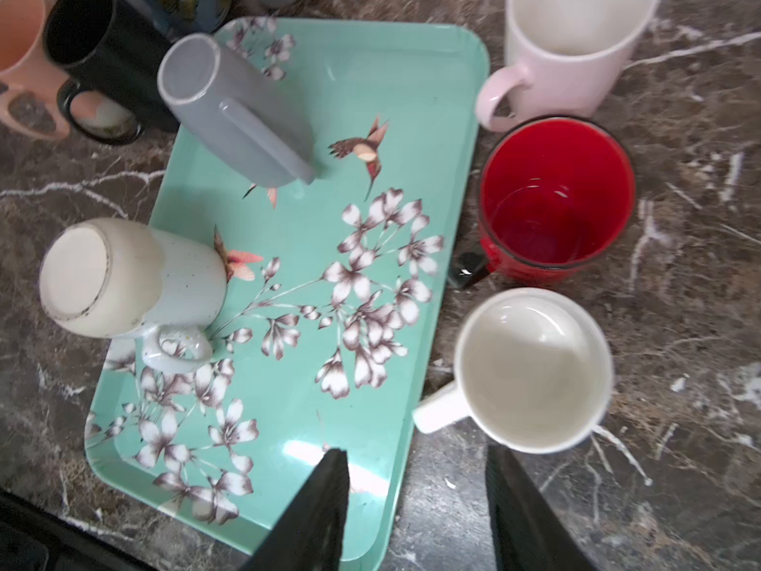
Prompt: vertical gripper-frame offset to the tray at x=396, y=88? Give it in m.
Response: up 0.099

Prompt: How far into the scene is the tray at x=396, y=88, counting from the camera? Give it in m. Just the number.
Response: 0.315

Prompt: does the gripper need to shift left to line up with the tray at x=396, y=88
Yes or no?
Response: yes

